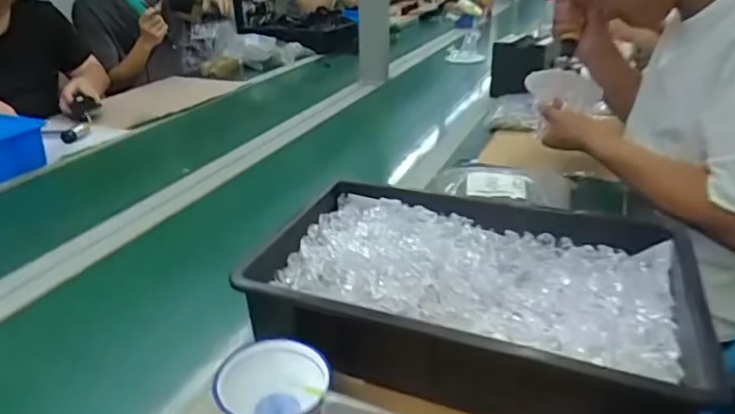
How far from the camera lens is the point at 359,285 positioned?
24.00 inches

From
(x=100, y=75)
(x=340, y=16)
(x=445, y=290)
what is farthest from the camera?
(x=340, y=16)

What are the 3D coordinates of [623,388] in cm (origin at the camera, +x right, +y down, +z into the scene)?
(18.1, 12.8, 41.5)

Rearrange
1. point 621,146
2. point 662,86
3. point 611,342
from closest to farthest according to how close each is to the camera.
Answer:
point 611,342 < point 662,86 < point 621,146

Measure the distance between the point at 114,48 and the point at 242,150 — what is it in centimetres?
126.5

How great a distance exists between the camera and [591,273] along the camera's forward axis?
0.60 metres

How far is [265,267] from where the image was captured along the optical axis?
1.986 ft

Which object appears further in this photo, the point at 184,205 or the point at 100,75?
the point at 100,75

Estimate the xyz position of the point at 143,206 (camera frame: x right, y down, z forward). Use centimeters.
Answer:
(-39.5, -0.1, 92.6)

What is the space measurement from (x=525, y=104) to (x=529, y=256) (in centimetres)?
66.0

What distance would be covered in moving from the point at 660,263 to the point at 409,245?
26.0 centimetres

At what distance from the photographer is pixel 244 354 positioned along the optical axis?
19.79 inches

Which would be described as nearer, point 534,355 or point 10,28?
point 534,355

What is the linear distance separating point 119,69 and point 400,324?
1970 millimetres

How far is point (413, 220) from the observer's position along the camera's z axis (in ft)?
2.25

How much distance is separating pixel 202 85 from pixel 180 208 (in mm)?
953

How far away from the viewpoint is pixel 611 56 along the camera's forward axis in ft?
3.34

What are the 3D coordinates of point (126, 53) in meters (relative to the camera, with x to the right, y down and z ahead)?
(-0.940, -0.600, 2.016)

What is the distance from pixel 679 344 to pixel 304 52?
2.03 metres

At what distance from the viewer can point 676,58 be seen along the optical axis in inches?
32.78

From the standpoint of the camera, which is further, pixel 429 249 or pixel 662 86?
pixel 662 86

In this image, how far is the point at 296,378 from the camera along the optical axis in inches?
19.88

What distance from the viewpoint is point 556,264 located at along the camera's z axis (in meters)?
0.62
